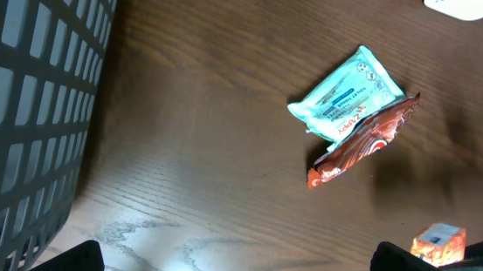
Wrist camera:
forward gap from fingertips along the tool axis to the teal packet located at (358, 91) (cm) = 26.9
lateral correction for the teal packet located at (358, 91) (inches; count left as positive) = -5.8
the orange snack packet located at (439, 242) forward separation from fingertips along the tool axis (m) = 0.129
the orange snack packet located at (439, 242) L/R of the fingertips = right
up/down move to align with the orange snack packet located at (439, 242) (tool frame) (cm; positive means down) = 11.3
